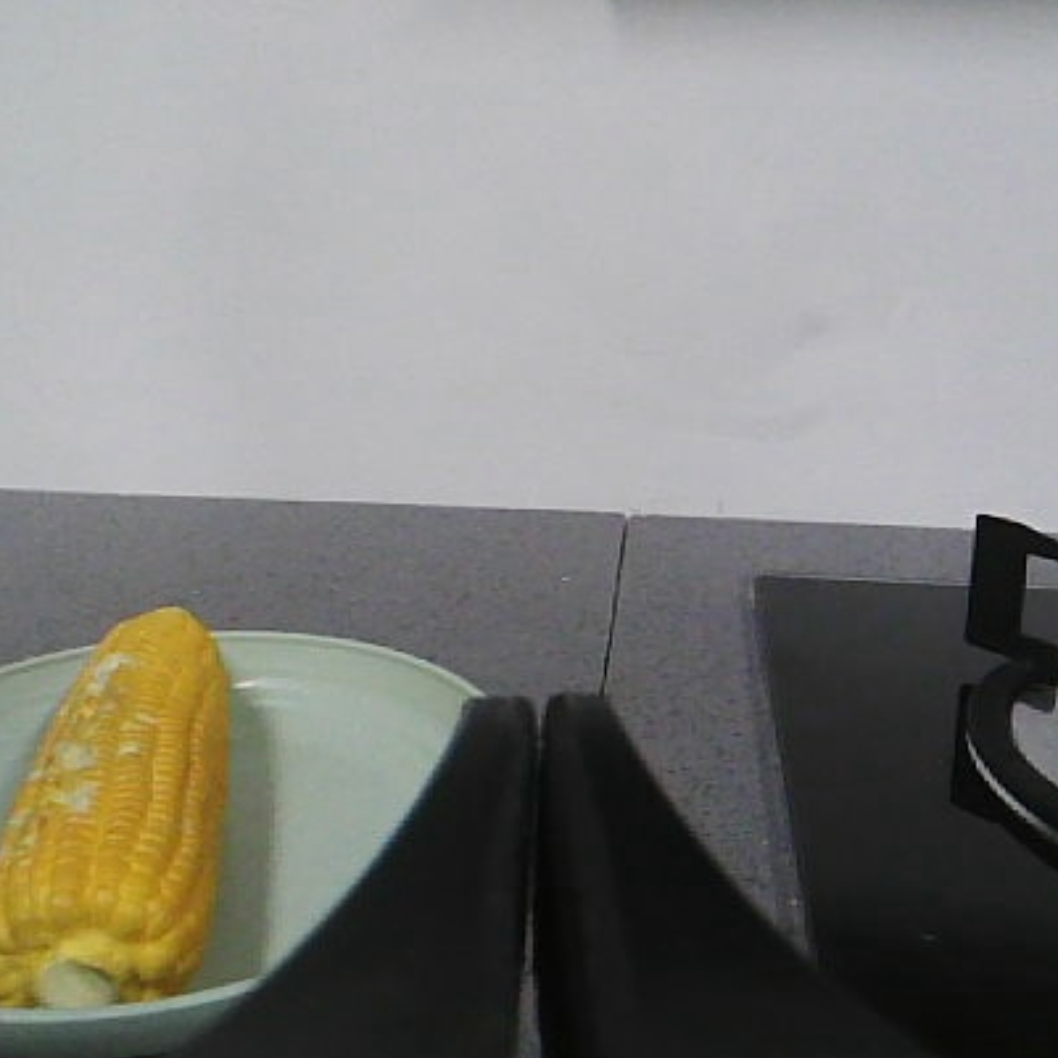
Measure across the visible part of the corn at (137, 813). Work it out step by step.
Real size ≈ 4.8 cm
Opposite edges: (18, 796), (219, 825)
Size in pixels = √((219 - 18)² + (825 - 796)²) = 203 px
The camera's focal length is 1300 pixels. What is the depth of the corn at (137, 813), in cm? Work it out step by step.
Distance from the camera = focal length · real size / size in pixels = 1300 · 4.8 / 203 = 30.7 cm
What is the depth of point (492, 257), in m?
0.647
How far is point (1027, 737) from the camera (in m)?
0.396
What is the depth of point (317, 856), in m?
0.324
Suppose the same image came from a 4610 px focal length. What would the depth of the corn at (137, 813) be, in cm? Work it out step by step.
Distance from the camera = focal length · real size / size in pixels = 4610 · 4.8 / 203 = 109.0 cm
